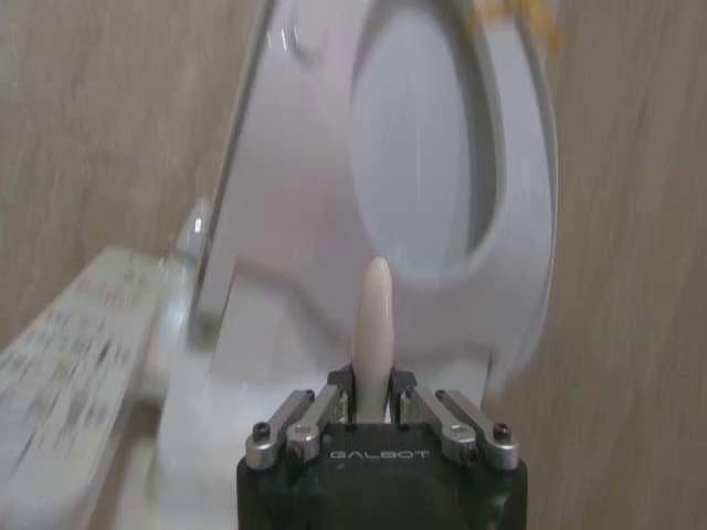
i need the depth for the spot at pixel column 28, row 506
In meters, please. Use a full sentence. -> The distance from the camera to the spot at pixel column 28, row 506 is 0.139 meters.
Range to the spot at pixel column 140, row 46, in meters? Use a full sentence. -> From where the picture was taken, the spot at pixel column 140, row 46 is about 0.554 meters away.
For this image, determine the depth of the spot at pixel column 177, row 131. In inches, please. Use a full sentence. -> Seen from the camera, the spot at pixel column 177, row 131 lies at a depth of 23.0 inches.
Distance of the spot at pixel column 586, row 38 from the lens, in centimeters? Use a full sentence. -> Seen from the camera, the spot at pixel column 586, row 38 lies at a depth of 80.3 centimeters.
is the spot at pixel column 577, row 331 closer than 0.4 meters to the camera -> no
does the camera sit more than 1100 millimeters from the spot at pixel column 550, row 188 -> no
